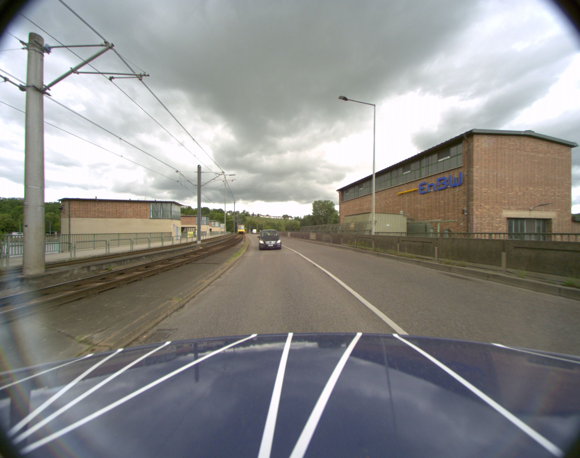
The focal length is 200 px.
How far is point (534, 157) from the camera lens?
54.9ft

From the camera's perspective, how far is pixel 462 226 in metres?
16.2

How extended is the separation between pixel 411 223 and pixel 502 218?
20.7 feet

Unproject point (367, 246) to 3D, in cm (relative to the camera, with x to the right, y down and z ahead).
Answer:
(455, 89, 1213)

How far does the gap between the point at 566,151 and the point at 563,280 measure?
2363cm

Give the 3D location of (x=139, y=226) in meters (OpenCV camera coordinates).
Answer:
(-20.51, -0.62, 27.55)

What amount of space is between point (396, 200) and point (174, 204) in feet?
96.8

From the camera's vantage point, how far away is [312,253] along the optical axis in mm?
14048

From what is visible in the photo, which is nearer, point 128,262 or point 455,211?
point 128,262

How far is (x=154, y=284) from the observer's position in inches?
229

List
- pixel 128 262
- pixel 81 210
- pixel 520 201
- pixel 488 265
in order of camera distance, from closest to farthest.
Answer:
pixel 488 265
pixel 128 262
pixel 520 201
pixel 81 210

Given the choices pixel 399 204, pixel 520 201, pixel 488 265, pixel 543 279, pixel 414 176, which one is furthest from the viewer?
pixel 399 204

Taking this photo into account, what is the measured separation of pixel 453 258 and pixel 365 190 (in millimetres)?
24135

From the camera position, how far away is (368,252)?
11.8 m

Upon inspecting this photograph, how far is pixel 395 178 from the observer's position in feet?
77.5

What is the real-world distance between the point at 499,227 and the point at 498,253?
1480cm

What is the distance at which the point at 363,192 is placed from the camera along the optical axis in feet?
99.2

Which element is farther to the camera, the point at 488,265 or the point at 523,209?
the point at 523,209

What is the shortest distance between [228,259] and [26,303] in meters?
6.97

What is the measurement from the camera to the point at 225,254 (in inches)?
500

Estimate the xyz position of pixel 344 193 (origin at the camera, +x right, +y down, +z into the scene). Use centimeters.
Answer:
(945, -683, 3644)

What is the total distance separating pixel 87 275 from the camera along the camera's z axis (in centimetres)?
702

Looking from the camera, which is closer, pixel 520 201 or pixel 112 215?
pixel 520 201
